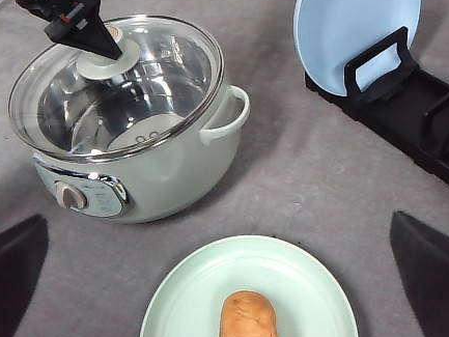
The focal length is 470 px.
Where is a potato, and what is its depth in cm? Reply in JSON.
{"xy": [249, 327], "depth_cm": 40.7}
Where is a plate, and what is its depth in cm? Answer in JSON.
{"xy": [180, 315], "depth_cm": 46.9}
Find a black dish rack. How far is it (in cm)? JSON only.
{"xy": [444, 133], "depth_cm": 54.8}
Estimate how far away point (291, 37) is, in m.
0.75
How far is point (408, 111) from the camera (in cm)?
59.5
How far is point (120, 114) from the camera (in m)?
0.63
